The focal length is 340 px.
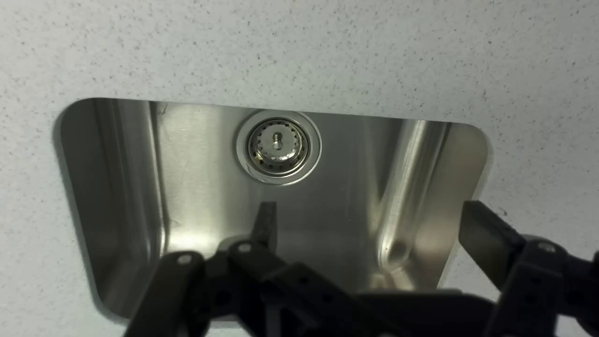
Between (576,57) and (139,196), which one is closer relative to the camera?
(576,57)

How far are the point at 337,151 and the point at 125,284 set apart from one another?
325mm

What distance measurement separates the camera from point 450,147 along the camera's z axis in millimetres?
413

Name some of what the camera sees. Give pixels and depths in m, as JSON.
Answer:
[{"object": "round drain", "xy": [278, 146], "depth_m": 0.486}]

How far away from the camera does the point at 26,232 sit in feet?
1.04

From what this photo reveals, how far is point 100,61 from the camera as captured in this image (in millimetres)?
252

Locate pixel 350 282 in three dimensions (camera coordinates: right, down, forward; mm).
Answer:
(76, 173, 526)

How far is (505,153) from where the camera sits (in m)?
0.32

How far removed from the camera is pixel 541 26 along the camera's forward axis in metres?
0.26

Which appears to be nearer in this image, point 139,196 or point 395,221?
point 139,196

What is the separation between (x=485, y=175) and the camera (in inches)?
12.96

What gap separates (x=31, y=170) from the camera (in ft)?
0.94

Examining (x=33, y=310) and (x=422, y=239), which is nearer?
(x=33, y=310)

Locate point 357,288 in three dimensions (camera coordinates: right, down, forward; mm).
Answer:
(86, 180, 519)

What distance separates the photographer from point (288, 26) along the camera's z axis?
0.25 m

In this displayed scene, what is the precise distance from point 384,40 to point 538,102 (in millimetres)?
150

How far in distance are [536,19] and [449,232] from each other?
8.85 inches

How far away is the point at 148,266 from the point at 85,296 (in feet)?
0.42
